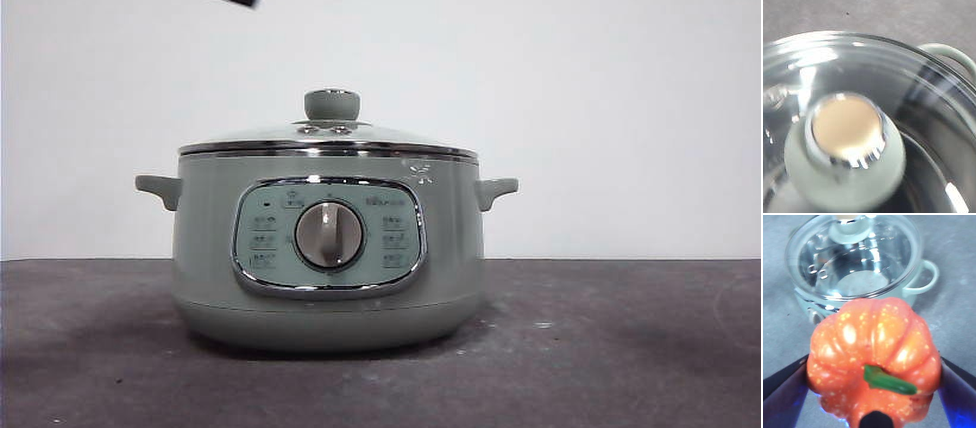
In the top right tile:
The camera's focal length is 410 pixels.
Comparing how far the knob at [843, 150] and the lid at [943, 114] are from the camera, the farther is the lid.
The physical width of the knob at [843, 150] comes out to 0.067 m.
